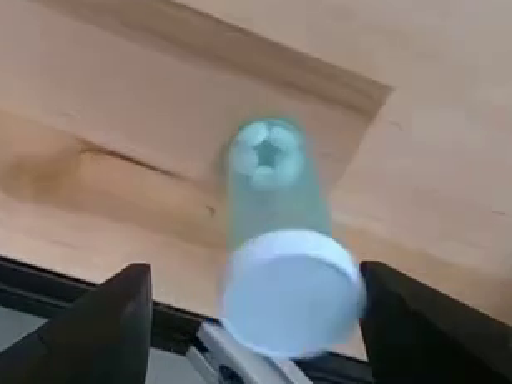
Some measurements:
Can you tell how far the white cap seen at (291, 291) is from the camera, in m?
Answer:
Depth: 0.096m.
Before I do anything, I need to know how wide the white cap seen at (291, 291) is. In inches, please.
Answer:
1.0in, roughly.
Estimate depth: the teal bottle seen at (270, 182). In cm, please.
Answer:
About 12.7cm.
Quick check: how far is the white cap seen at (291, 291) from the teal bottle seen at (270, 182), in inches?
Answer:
Best guess: 1.5in.
